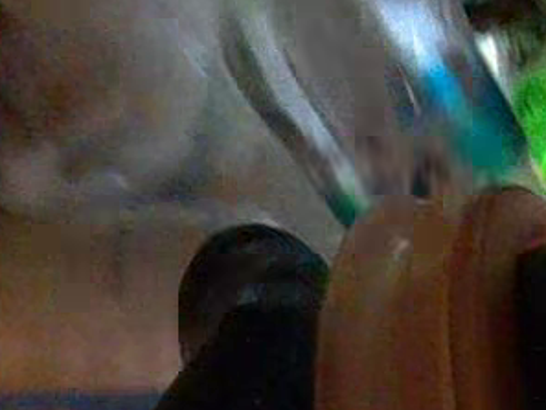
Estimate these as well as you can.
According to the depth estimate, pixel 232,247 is 100 mm from the camera.
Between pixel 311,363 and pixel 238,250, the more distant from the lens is pixel 238,250.
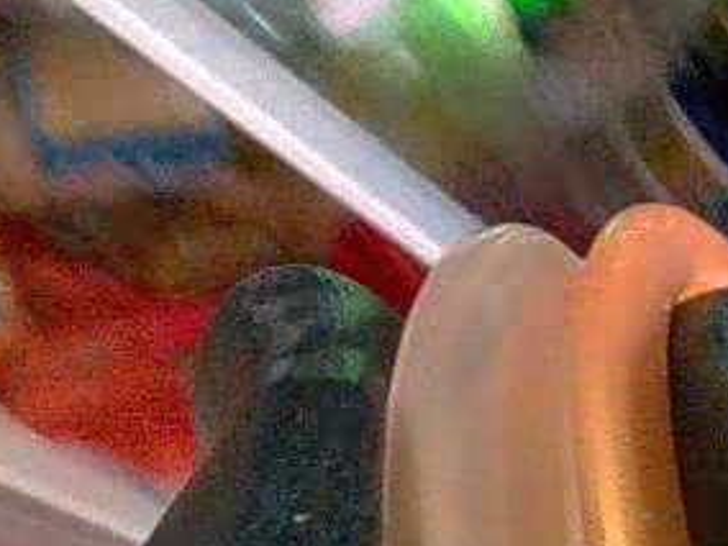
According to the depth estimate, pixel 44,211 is 448 mm from the camera.
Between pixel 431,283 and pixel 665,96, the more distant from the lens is pixel 665,96.
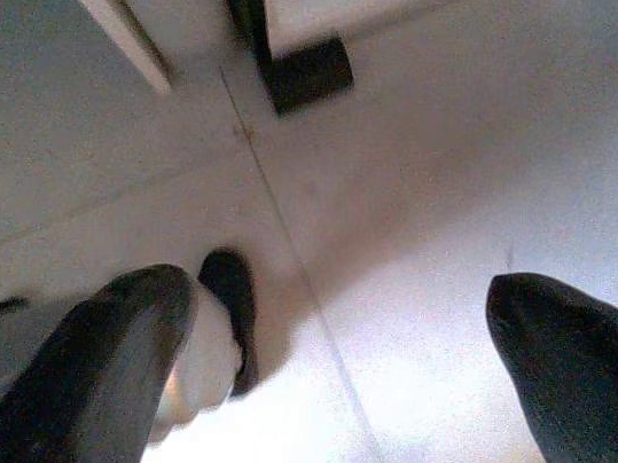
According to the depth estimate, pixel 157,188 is 611 mm from the camera.
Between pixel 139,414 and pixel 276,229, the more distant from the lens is pixel 276,229.
